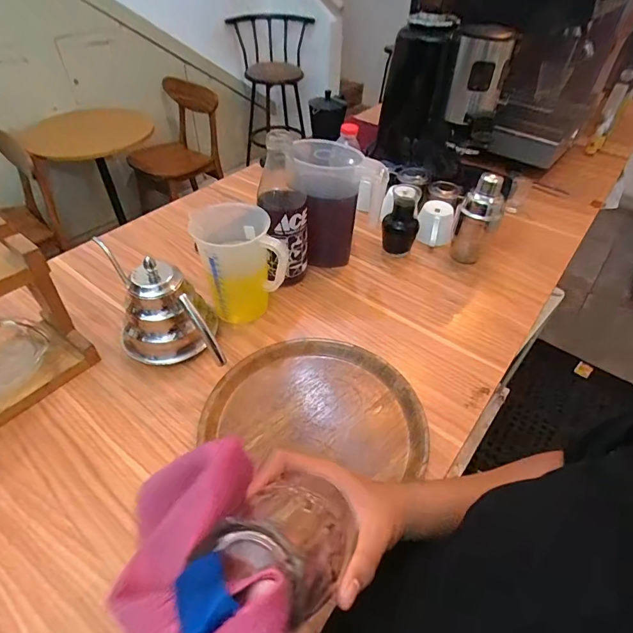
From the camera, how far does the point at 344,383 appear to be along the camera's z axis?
599mm

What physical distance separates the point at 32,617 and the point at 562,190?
49.19 inches

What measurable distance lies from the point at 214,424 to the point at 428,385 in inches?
12.25

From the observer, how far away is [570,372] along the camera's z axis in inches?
70.14

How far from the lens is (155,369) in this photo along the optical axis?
614 millimetres

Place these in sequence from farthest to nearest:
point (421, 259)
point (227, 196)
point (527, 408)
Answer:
point (527, 408) > point (227, 196) > point (421, 259)

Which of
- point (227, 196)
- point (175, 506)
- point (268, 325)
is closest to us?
point (175, 506)

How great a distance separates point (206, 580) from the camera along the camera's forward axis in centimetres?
19.3

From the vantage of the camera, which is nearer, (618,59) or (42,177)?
(618,59)

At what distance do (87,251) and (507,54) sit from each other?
3.061 feet

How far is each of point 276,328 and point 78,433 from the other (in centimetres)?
31.9

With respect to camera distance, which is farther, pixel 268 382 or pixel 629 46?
pixel 629 46

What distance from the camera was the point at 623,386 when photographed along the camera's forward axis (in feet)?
5.470

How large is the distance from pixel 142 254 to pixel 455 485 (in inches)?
27.39

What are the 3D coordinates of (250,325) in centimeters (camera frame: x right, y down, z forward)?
(-11.0, 1.6, 68.4)

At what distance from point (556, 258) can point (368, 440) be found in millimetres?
586

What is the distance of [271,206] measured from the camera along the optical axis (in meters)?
0.651

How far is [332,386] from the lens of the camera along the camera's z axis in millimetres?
597

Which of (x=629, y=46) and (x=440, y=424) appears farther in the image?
(x=629, y=46)

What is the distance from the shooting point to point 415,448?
1.711ft

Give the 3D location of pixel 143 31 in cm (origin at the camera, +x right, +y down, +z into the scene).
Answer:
(-97.0, -160.1, 227.9)

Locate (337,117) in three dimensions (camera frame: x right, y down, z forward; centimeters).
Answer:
(5.2, -49.8, 102.0)

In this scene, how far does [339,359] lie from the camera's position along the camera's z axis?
24.69 inches
